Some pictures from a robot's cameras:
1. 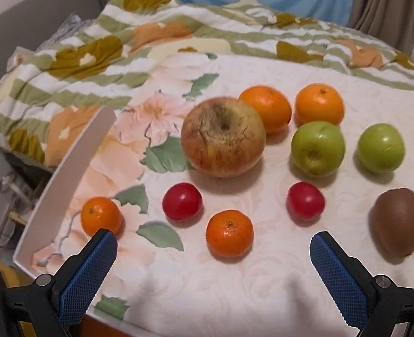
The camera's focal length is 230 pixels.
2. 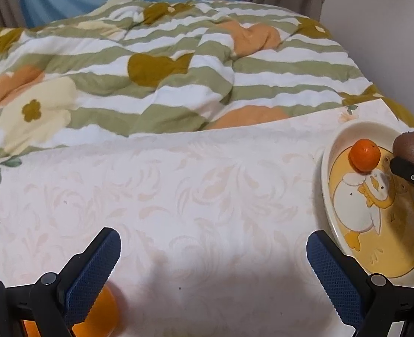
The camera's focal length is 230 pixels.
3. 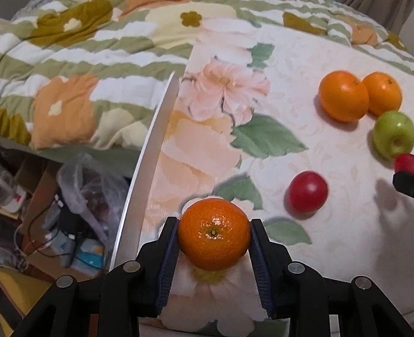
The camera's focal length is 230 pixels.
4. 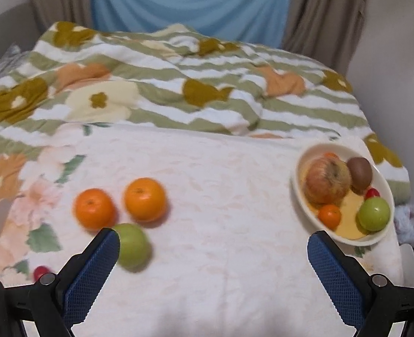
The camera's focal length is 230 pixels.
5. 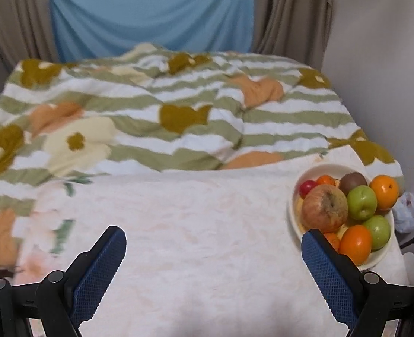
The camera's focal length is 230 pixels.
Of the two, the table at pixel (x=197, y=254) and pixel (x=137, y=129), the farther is pixel (x=137, y=129).
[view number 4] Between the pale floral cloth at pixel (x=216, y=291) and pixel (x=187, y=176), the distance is 17.5 cm.
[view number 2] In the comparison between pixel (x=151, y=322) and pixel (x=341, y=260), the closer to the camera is pixel (x=341, y=260).
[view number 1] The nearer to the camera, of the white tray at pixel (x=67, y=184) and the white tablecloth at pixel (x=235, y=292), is the white tablecloth.
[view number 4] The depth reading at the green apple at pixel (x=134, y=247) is 23.5 cm.
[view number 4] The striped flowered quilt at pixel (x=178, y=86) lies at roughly 75.8 cm from the camera.
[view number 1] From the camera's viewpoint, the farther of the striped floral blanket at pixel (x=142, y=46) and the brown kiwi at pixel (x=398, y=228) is the striped floral blanket.
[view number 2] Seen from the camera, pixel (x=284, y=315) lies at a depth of 15.2 cm.
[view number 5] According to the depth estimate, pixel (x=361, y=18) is 73.9 cm from the camera.
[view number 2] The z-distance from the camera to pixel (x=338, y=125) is 26.7 cm.
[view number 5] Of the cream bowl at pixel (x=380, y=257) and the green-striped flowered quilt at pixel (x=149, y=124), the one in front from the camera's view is the cream bowl.
